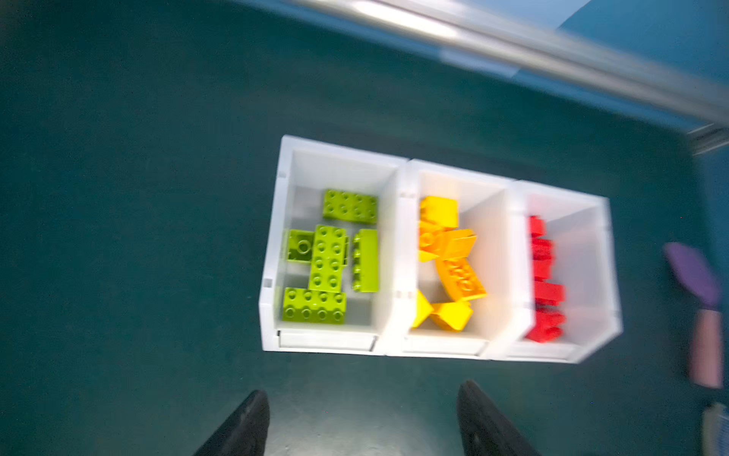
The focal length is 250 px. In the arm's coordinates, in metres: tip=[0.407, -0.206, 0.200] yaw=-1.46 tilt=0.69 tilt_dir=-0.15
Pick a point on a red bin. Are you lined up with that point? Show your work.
Red bin: at (568, 220)
Where the gripper would land if it went straight down: (322, 341)
Gap right in the picture ≈ 0.296 m
Gap up in the picture ≈ 0.125 m
Picture right, in the arm's axes = (cos(yaw), sin(yaw)) = (cos(-1.46), sin(-1.46)) = (0.111, -0.994)
Picture up, in the arm's axes = (-sin(yaw), cos(yaw)) = (0.994, 0.111)
Move = gap right * picture right + gap up * picture up = 0.296 * (0.111, -0.994) + 0.125 * (0.994, 0.111) = (0.157, -0.280) m
Goal = tip + move = (0.407, -0.206) + (0.157, -0.280) = (0.564, -0.486) m
Length of the move = sqrt(0.157^2 + (-0.280)^2) = 0.321 m
Lined up (within 0.02 m)? 0.321 >= 0.02, so no
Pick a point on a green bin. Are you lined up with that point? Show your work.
Green bin: at (339, 169)
Where the gripper would land if it went straight down: (322, 341)
Gap right in the picture ≈ 0.012 m
Gap up in the picture ≈ 0.158 m
Picture right, in the arm's axes = (cos(yaw), sin(yaw)) = (cos(-1.46), sin(-1.46)) = (0.111, -0.994)
Picture up, in the arm's axes = (-sin(yaw), cos(yaw)) = (0.994, 0.111)
Move = gap right * picture right + gap up * picture up = 0.012 * (0.111, -0.994) + 0.158 * (0.994, 0.111) = (0.158, 0.006) m
Goal = tip + move = (0.407, -0.206) + (0.158, 0.006) = (0.565, -0.200) m
Length of the move = sqrt(0.158^2 + 0.006^2) = 0.158 m
Lined up (within 0.02 m)? 0.158 >= 0.02, so no
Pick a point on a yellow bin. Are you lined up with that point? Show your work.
Yellow bin: at (461, 185)
Where the gripper would land if it went straight down: (322, 341)
Gap right in the picture ≈ 0.140 m
Gap up in the picture ≈ 0.146 m
Picture right, in the arm's axes = (cos(yaw), sin(yaw)) = (cos(-1.46), sin(-1.46)) = (0.111, -0.994)
Picture up, in the arm's axes = (-sin(yaw), cos(yaw)) = (0.994, 0.111)
Move = gap right * picture right + gap up * picture up = 0.140 * (0.111, -0.994) + 0.146 * (0.994, 0.111) = (0.161, -0.123) m
Goal = tip + move = (0.407, -0.206) + (0.161, -0.123) = (0.568, -0.329) m
Length of the move = sqrt(0.161^2 + (-0.123)^2) = 0.203 m
Lined up (within 0.02 m)? 0.203 >= 0.02, so no
